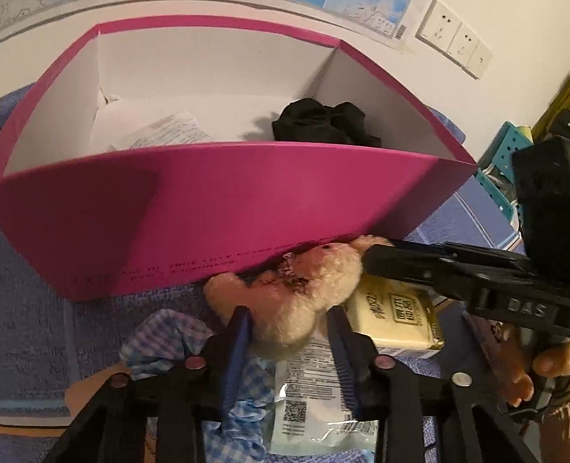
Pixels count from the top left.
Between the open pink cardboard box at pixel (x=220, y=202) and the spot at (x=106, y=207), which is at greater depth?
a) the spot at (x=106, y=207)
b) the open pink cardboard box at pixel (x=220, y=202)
b)
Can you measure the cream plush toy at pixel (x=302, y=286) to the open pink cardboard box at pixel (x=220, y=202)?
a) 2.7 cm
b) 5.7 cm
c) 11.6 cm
b)
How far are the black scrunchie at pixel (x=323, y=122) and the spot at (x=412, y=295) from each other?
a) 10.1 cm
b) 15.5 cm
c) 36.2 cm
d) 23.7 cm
b)
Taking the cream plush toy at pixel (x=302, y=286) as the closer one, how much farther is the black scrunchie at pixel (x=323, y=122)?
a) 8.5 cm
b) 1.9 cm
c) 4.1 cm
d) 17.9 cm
a)
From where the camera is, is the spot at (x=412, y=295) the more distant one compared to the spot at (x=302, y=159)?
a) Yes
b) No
a)
